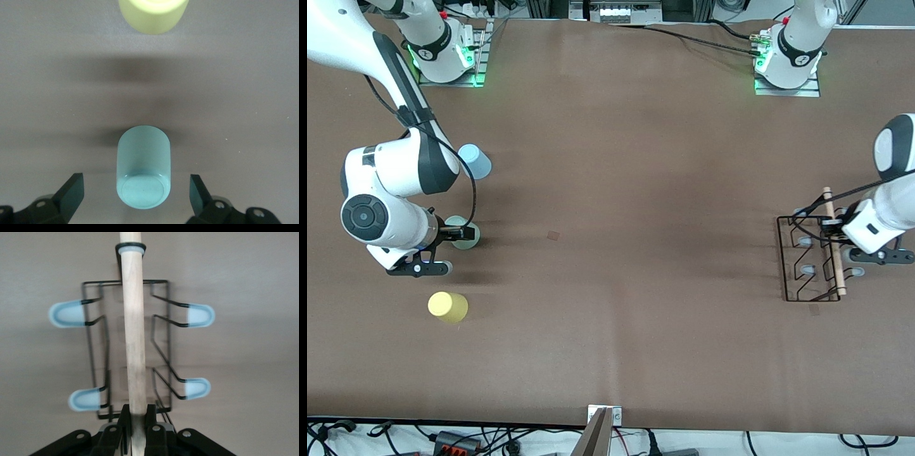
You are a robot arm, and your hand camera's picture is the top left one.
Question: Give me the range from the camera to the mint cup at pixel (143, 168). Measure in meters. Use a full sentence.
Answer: From the viewpoint of this photo, the mint cup at pixel (143, 168) is 0.177 m away.

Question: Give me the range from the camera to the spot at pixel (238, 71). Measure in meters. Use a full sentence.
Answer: From the viewpoint of this photo, the spot at pixel (238, 71) is 0.230 m away.

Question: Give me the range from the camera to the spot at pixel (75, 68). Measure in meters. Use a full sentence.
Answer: From the viewpoint of this photo, the spot at pixel (75, 68) is 0.221 m away.

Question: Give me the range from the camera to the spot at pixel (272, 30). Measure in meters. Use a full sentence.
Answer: From the viewpoint of this photo, the spot at pixel (272, 30) is 0.215 m away.

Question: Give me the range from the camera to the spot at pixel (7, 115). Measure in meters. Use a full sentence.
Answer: From the viewpoint of this photo, the spot at pixel (7, 115) is 0.237 m away.

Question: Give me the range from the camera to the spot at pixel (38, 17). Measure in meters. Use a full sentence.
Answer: From the viewpoint of this photo, the spot at pixel (38, 17) is 0.201 m away.

